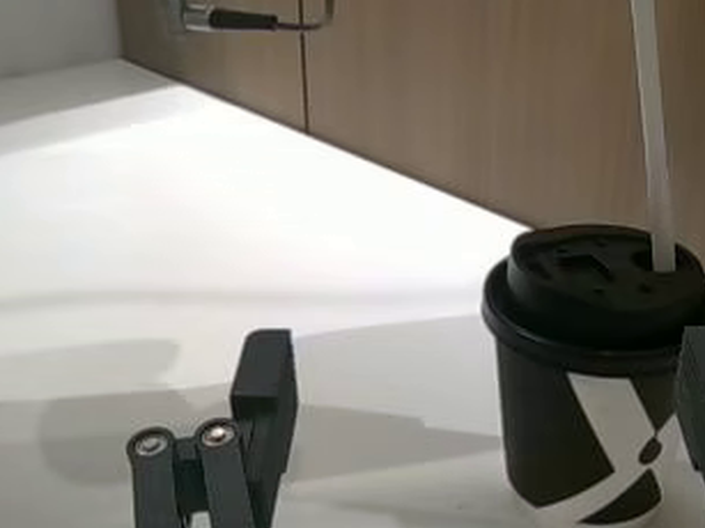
Report the depth value at the point at 595,95. Answer in a sentence.
Answer:
I'd say 20.9in.
Measure how much further back the point at 455,118 is relative to the black cup at 591,377. Answer in a sentence.
Answer:
The point at 455,118 sits 13.2in further back.
Check if the point at 14,235 is closer to camera than the point at 657,269. Return a boolean.
Answer:
False
